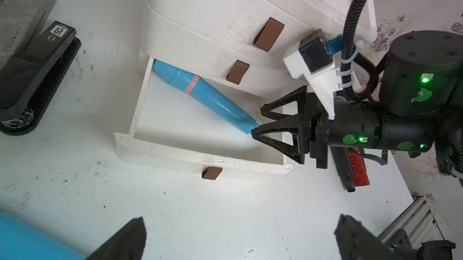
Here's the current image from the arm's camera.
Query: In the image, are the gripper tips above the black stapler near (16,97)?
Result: No.
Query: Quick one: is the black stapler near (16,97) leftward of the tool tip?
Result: Yes
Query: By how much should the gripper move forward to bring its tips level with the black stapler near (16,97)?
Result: 13.5 centimetres along the approach axis.
